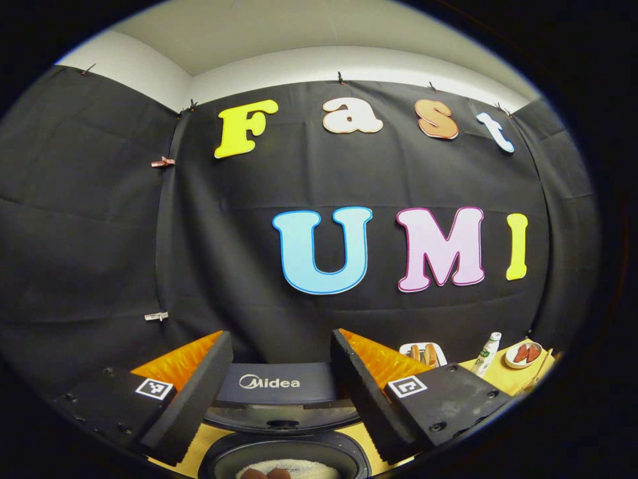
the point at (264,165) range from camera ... 714 mm
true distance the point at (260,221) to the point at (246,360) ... 602 mm
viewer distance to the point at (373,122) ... 704 mm
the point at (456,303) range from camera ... 608 mm
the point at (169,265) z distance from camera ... 688 mm
